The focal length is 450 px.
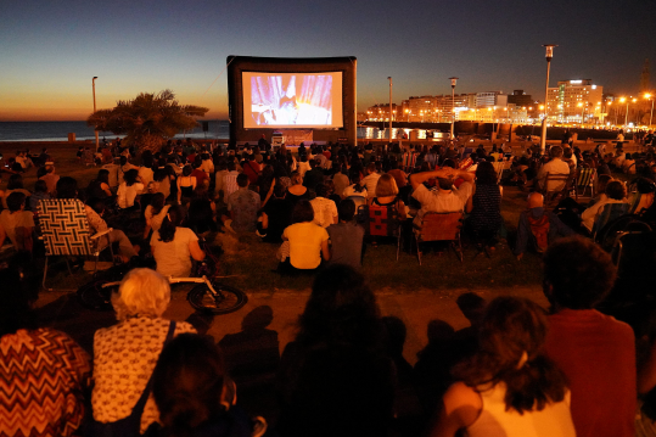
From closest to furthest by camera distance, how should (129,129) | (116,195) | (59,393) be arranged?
(59,393)
(116,195)
(129,129)

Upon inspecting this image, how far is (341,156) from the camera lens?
41.7 feet

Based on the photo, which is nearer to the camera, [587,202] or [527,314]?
[527,314]

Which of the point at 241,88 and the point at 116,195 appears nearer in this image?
the point at 116,195

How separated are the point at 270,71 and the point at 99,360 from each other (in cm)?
2190

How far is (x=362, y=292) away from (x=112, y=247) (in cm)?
457

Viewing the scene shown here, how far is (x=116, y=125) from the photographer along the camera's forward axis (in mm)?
19348

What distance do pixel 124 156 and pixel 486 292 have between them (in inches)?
464

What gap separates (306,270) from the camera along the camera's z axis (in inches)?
200

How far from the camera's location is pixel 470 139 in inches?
1689

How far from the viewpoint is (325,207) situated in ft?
19.8

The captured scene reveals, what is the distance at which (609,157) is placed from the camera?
18.7m

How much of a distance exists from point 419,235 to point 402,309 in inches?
63.6

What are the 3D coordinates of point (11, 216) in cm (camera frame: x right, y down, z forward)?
(-401, -3, 574)

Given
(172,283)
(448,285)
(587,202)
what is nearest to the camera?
(172,283)

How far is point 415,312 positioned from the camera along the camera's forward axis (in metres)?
4.75

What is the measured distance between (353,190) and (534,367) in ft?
19.6

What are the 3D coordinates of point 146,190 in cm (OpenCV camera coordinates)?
(-362, -56, 905)

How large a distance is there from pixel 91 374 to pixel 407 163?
1338cm

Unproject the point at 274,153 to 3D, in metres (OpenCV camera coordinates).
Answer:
(-1.89, -2.28, 16.03)

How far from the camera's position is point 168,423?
149 centimetres

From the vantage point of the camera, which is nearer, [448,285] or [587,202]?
[448,285]

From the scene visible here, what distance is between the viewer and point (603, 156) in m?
19.6
